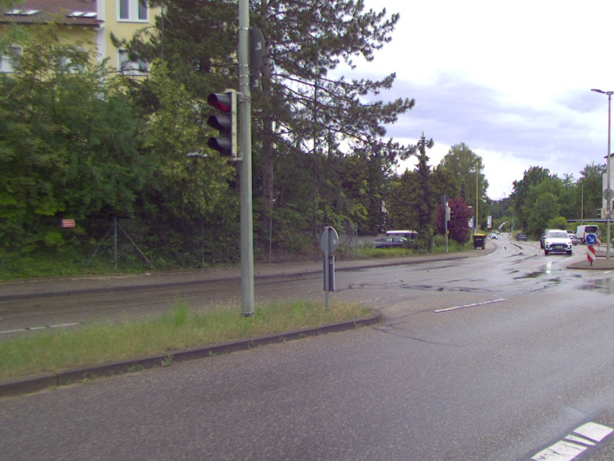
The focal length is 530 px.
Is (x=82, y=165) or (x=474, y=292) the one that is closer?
(x=474, y=292)

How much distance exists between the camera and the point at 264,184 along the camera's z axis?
2235 cm

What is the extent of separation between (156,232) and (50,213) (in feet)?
11.4

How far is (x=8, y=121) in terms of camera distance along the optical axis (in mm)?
15334

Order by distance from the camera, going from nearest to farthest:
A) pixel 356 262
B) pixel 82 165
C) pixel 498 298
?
pixel 498 298
pixel 82 165
pixel 356 262

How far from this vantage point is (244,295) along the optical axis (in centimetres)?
739

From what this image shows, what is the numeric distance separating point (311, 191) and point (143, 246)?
310 inches

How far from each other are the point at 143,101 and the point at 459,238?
24.2 meters

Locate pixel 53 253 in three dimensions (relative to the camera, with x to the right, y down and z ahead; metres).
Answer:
(-7.22, 0.64, 16.68)

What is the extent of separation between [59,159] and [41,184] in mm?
1282

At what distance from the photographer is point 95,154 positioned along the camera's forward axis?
17.3 m

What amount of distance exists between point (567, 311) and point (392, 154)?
1229cm

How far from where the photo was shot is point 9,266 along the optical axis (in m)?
15.4

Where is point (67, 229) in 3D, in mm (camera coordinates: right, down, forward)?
(-6599, -27, 16092)

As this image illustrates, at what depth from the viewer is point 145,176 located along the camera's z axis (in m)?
17.4

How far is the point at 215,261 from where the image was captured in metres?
19.3

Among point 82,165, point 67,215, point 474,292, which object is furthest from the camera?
point 67,215

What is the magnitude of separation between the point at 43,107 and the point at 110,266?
466 cm

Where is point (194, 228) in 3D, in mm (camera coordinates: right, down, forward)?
(-3797, -56, 19113)

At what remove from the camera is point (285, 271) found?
20.5 m

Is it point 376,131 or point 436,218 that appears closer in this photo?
point 376,131

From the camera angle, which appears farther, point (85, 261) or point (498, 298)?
point (85, 261)

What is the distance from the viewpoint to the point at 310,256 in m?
23.1
